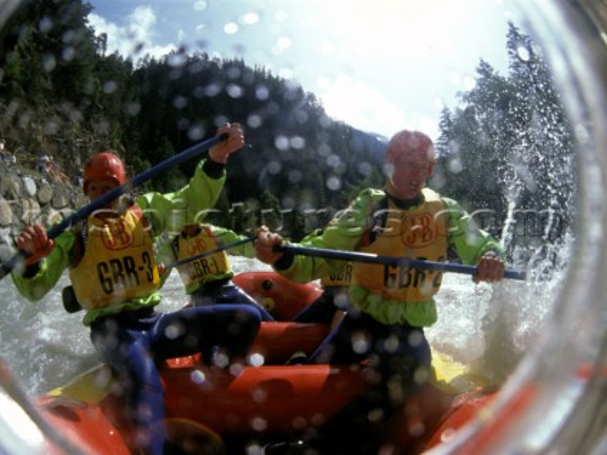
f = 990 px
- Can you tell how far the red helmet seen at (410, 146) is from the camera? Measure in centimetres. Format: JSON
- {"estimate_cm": 428.3}
